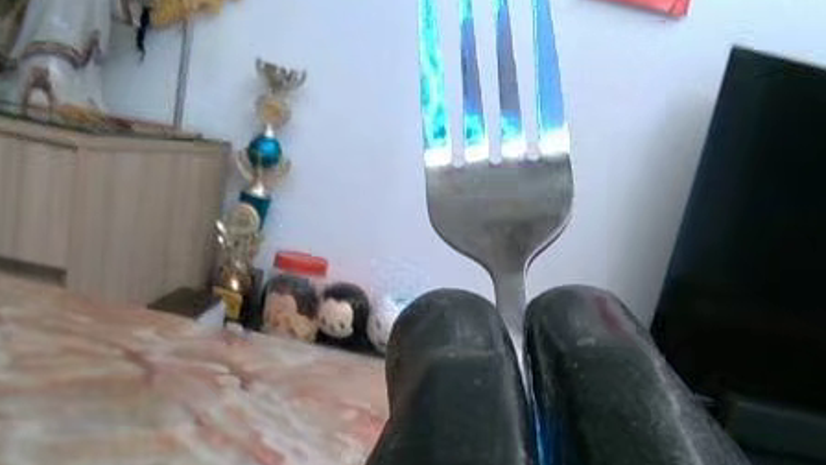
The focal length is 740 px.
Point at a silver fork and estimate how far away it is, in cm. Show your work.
Pixel: (500, 207)
Edges: (424, 154), (569, 145)
Size in the image = √((569 − 424)² + (154 − 145)²) = 145 px
Actual size ≈ 2.3 cm
Depth = focal length × actual size / size in the image = 740 × 2.3 / 145 = 11.7 cm
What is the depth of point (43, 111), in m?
1.05
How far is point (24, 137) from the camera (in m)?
0.88
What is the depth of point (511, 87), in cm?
13.1
